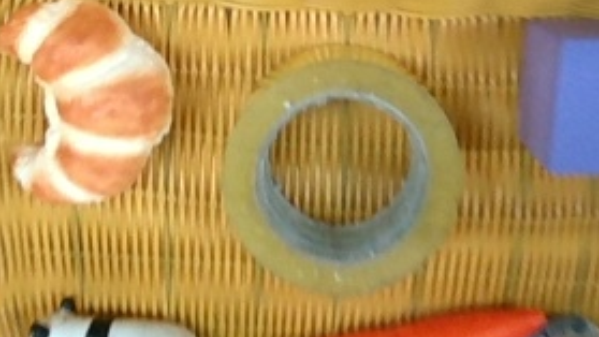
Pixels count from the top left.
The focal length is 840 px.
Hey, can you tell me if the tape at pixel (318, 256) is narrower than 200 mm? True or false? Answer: True.
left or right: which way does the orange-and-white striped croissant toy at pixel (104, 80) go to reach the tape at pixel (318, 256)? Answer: Right.
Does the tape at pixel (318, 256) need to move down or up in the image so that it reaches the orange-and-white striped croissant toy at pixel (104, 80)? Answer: Up.
